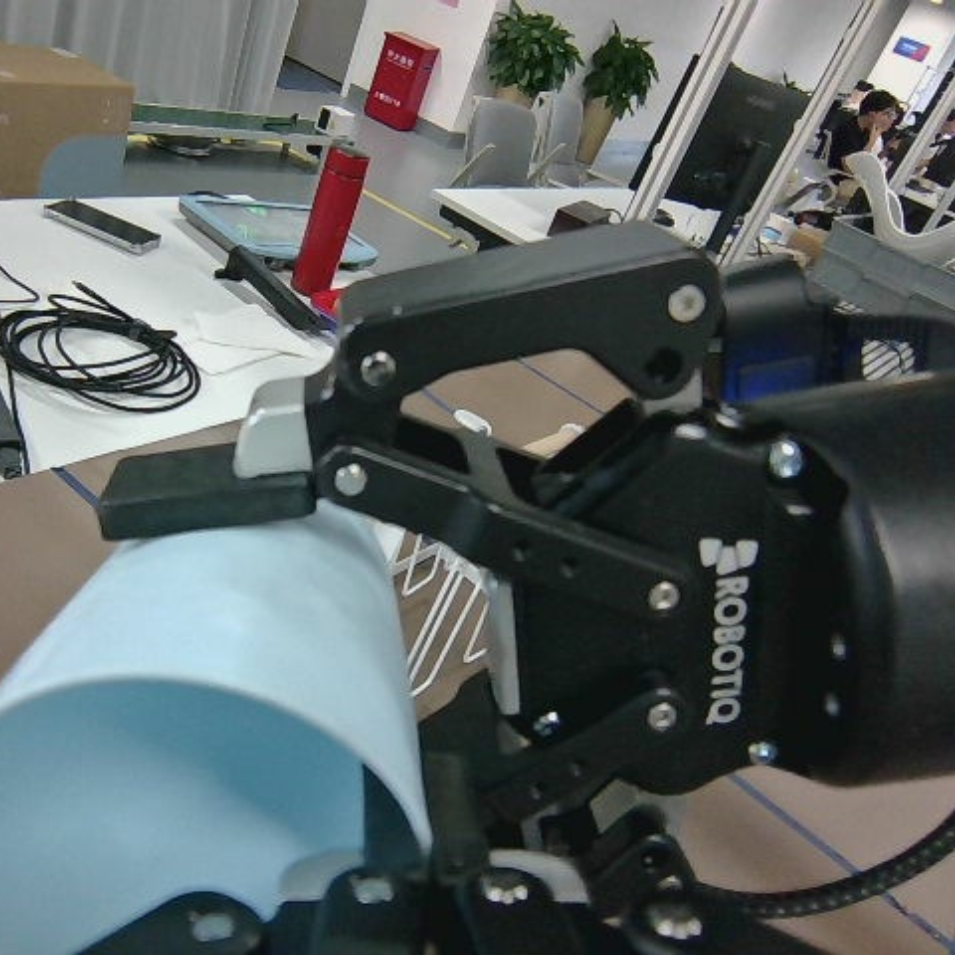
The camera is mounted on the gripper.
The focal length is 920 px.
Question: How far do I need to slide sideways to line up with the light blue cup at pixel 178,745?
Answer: Left 4.7 centimeters.

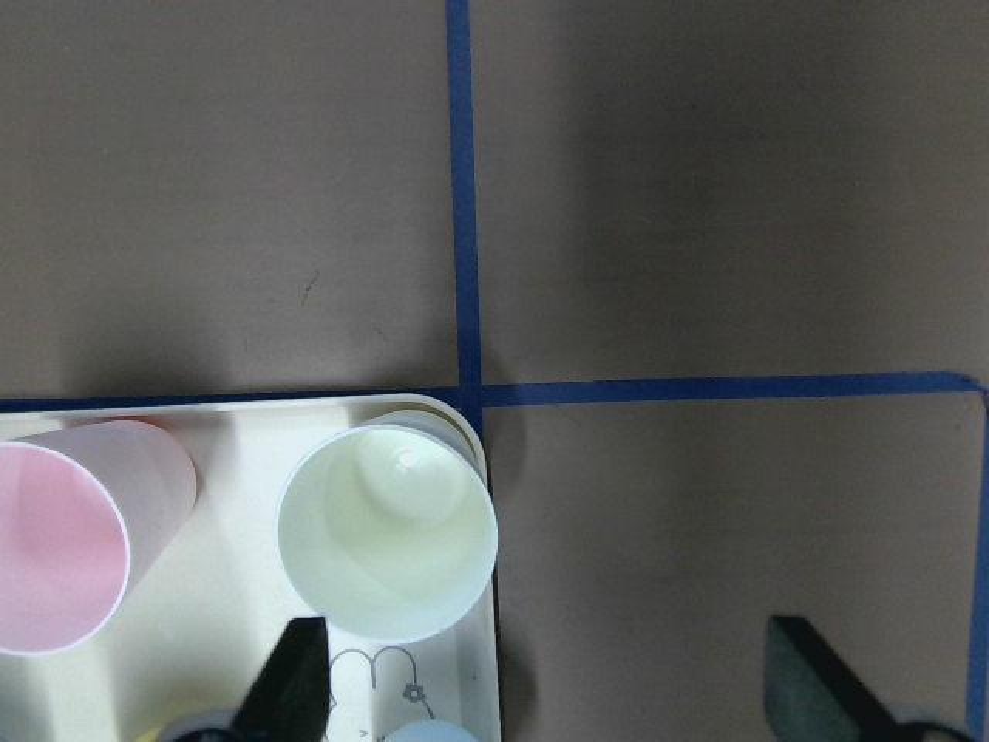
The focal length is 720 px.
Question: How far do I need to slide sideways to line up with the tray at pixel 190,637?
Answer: Left 15.9 centimeters.

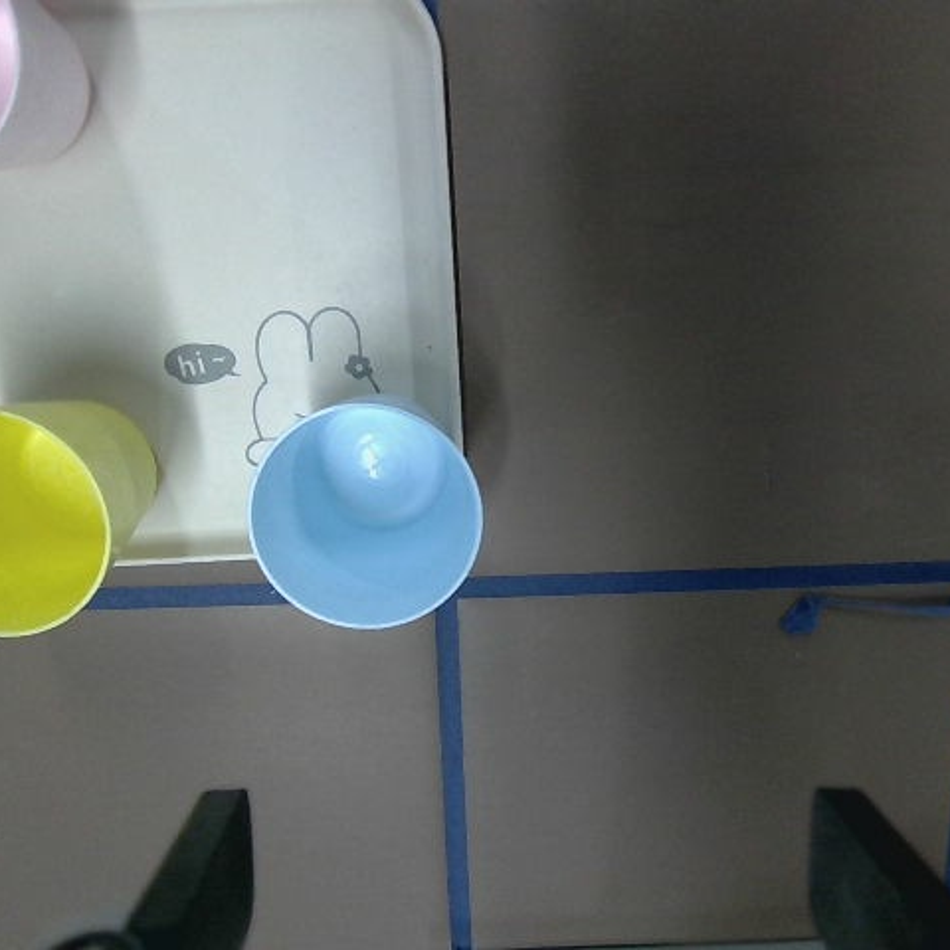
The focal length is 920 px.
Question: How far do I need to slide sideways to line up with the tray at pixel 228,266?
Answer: Left 10.8 centimeters.

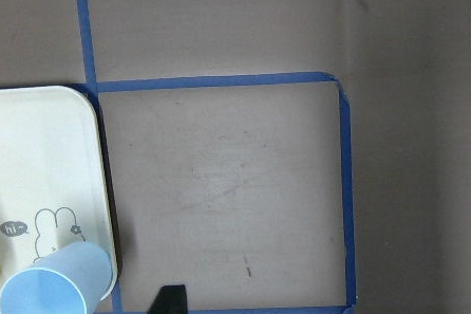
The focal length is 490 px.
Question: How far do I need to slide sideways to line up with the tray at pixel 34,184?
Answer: Left 28.2 centimeters.

